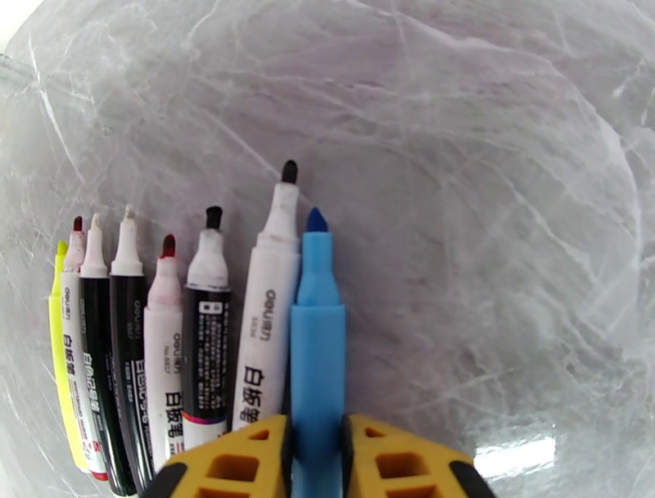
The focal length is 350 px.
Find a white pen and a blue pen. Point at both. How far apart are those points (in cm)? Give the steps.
White pen: pixel (273, 270), depth ≈ 9.4 cm
Blue pen: pixel (319, 312), depth ≈ 8.6 cm
Offset across the image ≈ 1.6 cm
Depth offset = 9.4 - 8.6 = 0.8 cm
Distance = sqrt(offset across the image^2 + depth offset^2) = sqrt(1.6^2 + 0.8^2) = 1.8 cm
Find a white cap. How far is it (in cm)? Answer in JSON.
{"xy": [94, 269], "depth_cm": 11.6}
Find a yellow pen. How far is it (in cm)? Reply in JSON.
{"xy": [56, 294], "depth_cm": 12.2}
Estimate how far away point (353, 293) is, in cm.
10.0
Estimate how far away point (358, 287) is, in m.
0.100
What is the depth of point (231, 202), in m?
0.111
